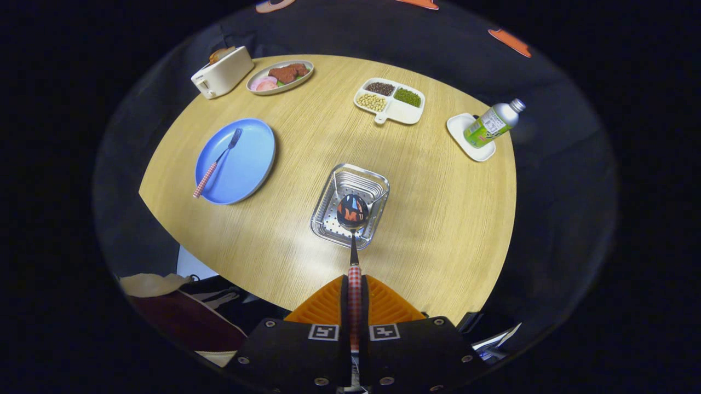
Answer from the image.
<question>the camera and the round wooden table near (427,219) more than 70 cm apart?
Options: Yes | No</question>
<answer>No</answer>
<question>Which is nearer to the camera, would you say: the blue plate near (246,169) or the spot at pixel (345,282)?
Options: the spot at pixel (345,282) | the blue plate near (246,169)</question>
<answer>the spot at pixel (345,282)</answer>
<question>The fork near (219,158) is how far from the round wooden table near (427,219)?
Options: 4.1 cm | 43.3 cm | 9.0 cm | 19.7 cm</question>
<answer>43.3 cm</answer>
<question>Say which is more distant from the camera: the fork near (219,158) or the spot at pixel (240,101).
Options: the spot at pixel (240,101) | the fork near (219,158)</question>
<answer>the spot at pixel (240,101)</answer>
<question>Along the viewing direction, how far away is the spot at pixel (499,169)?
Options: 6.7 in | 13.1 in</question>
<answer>13.1 in</answer>
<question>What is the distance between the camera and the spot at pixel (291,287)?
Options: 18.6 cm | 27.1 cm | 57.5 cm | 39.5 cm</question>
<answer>27.1 cm</answer>
